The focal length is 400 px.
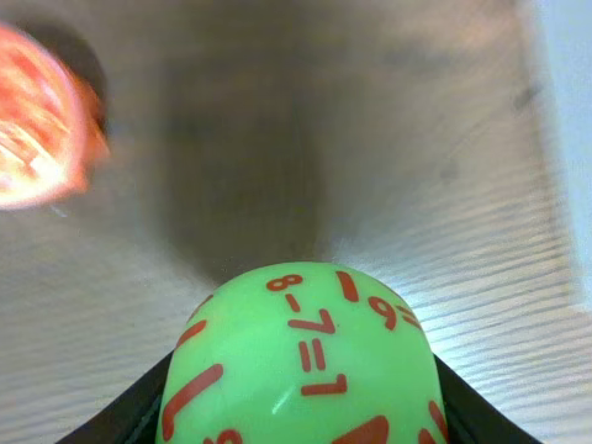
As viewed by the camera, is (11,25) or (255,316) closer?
(255,316)

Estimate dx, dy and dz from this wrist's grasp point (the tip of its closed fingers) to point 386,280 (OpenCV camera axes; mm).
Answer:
(35, -12, 56)

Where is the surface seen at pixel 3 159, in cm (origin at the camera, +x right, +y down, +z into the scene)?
(-8.9, -1.9, 12.1)

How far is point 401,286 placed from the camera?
0.499 feet

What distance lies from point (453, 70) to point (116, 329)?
15.7 centimetres

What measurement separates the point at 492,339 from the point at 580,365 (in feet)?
0.124

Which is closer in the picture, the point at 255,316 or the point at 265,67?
the point at 255,316

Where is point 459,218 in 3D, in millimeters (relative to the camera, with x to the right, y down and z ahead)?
(61, -1, 150)

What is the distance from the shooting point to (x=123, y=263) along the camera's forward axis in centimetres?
14.8

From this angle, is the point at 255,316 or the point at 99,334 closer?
the point at 255,316

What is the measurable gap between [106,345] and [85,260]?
33mm

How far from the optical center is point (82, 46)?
14.0 cm

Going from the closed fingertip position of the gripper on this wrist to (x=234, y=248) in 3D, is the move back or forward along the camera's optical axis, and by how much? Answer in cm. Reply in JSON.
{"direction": "forward", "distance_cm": 5.4}

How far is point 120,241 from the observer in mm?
147

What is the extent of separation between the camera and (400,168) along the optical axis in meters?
0.148

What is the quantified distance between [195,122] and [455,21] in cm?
10.0

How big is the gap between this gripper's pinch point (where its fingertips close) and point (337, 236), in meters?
0.063

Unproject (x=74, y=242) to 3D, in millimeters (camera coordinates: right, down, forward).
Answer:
(-82, 8, 147)

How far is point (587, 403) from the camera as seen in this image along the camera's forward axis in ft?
0.521

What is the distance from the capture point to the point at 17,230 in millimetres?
146

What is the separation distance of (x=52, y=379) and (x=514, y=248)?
18.4 centimetres

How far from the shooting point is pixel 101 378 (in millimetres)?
152

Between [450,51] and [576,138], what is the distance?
0.052 metres

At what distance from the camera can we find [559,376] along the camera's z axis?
0.157m

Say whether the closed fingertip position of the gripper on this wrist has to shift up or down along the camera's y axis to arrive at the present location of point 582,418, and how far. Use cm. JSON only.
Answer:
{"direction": "down", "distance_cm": 4.5}
